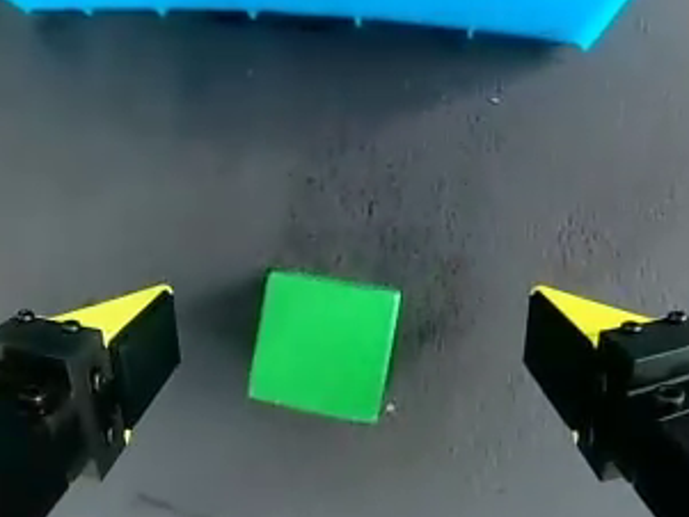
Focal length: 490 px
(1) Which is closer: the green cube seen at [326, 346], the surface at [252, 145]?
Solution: green cube seen at [326, 346]
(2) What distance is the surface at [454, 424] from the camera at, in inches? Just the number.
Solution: 5.1
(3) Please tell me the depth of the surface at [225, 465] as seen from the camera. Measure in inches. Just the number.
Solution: 5.4
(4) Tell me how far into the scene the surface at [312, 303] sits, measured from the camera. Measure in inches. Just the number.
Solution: 4.2
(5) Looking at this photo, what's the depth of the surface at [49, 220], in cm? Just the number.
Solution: 14.5
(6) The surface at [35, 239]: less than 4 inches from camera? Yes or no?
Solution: no
